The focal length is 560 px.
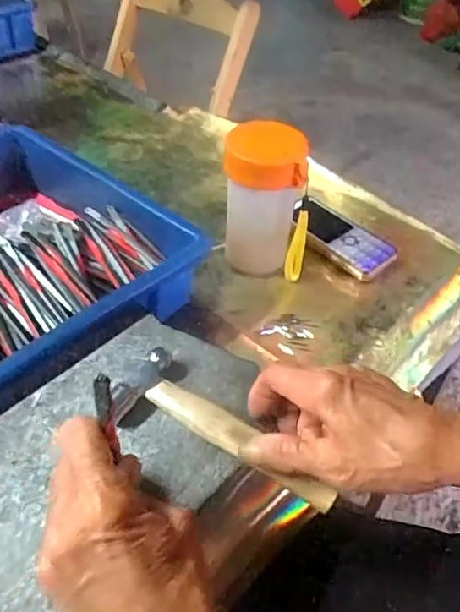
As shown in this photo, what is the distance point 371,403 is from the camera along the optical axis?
0.292 metres

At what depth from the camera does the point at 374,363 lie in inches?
19.23

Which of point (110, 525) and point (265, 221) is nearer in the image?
point (110, 525)

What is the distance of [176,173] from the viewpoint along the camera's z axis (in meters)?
0.654

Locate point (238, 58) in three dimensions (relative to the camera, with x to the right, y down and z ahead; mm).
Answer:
(16, -503, 1129)

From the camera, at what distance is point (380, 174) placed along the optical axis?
6.089 ft

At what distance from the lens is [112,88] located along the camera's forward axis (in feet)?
2.603

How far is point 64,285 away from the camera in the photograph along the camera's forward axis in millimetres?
439

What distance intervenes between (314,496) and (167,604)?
0.402 feet

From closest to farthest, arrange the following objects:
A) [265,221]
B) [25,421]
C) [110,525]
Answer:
[110,525], [25,421], [265,221]

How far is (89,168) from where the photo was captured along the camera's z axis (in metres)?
0.528

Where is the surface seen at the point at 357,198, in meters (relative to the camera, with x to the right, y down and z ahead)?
(0.146, -0.124, 0.641)

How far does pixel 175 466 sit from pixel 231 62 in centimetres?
100.0

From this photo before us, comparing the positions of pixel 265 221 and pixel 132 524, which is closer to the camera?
pixel 132 524

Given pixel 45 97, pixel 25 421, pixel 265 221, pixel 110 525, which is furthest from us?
pixel 45 97

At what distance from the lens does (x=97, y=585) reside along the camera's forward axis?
0.221 meters

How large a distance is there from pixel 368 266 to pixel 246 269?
0.388ft

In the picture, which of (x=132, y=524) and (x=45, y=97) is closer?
(x=132, y=524)

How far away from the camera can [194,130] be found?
2.396ft

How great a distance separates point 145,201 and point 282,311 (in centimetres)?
15.9

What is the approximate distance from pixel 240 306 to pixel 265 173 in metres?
0.126

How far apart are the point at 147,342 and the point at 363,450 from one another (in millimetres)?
179

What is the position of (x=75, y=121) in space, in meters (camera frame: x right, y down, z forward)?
(-0.213, -0.256, 0.765)
